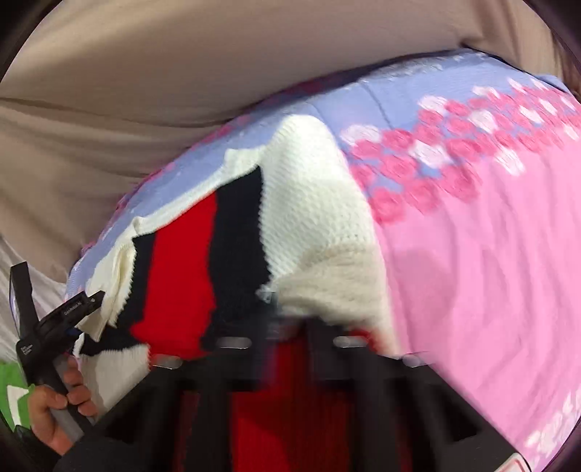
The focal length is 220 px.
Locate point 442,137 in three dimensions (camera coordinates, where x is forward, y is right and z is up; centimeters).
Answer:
(15.6, 13.9, 9.8)

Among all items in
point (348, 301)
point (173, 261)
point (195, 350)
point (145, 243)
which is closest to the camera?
point (348, 301)

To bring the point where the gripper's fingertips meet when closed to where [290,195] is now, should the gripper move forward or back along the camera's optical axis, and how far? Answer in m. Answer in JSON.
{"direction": "forward", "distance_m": 0.033}

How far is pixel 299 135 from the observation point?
183 millimetres

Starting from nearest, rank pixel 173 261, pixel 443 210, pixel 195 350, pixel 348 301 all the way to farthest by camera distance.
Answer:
1. pixel 348 301
2. pixel 443 210
3. pixel 195 350
4. pixel 173 261

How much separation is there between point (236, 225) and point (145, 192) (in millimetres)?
369

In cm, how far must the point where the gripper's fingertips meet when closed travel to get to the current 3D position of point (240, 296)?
5.1

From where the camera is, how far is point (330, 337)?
0.290 ft

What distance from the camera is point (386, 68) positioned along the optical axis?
0.254 meters

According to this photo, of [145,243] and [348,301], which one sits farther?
[145,243]

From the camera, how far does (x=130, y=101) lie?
0.247 m

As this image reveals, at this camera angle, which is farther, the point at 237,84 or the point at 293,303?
the point at 237,84

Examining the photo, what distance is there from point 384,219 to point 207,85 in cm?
32.8

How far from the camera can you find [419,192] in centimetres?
14.5

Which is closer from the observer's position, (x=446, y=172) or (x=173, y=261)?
(x=446, y=172)

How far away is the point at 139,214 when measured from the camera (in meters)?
0.355

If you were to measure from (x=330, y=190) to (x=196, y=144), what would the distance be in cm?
39.0

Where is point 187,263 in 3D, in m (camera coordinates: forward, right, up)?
(0.208, -0.105, -0.020)

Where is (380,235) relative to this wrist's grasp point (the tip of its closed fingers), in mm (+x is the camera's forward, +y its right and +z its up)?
(15, 59, 42)

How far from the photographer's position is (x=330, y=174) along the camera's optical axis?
0.516 feet

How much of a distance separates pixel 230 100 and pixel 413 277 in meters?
0.376

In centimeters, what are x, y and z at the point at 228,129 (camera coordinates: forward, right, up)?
(37.6, -12.0, 21.9)

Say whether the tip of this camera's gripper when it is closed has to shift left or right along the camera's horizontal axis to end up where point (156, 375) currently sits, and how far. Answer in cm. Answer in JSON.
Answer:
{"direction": "left", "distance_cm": 4.9}

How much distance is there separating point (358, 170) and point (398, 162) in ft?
0.117

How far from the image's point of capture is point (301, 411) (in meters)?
0.101

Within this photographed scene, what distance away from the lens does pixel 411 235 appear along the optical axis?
0.133 meters

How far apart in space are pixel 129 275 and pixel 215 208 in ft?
0.542
